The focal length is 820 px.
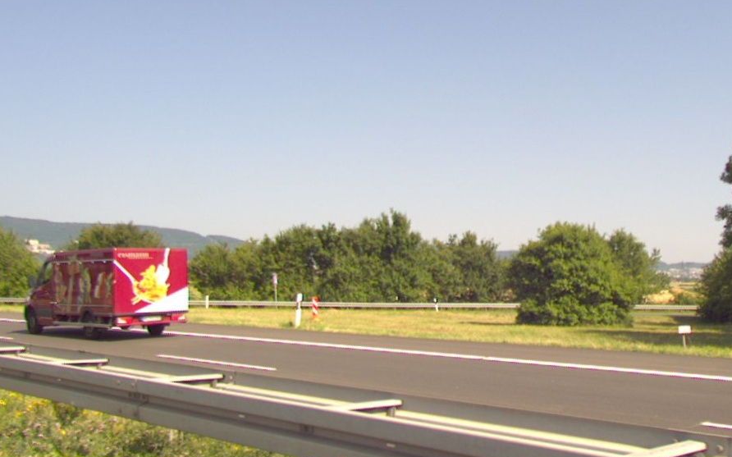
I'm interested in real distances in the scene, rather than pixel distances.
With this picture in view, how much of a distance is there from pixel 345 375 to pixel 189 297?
24.9 ft

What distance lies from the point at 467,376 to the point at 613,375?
2.37 metres

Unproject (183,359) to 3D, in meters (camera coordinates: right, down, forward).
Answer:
(-3.69, 2.63, 17.40)

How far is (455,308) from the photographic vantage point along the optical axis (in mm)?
70031

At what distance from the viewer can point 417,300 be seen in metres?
74.3

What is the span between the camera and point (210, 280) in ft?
68.1

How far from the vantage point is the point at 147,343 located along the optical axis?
2154 cm

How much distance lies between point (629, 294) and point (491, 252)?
101 ft

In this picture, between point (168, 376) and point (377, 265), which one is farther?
point (377, 265)

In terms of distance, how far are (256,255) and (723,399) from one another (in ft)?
222

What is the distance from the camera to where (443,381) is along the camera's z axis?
12767 mm

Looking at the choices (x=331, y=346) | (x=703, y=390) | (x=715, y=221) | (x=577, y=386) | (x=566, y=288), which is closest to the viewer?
(x=703, y=390)

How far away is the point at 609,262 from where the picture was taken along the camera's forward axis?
46385mm

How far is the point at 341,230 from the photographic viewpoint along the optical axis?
7282 centimetres

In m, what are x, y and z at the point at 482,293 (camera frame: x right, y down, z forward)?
(10.78, 5.79, 74.52)

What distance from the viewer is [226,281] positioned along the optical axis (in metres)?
21.0

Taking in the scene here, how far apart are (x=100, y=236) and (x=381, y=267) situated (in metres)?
24.6

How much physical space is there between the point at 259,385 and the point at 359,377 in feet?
5.50

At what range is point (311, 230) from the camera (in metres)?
75.0

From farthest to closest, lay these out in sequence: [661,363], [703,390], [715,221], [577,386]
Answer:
[715,221] → [661,363] → [577,386] → [703,390]

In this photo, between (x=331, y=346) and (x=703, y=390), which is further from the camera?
(x=331, y=346)

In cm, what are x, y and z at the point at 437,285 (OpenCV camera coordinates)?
(675, 515, 7532)

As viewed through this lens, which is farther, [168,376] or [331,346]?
[331,346]
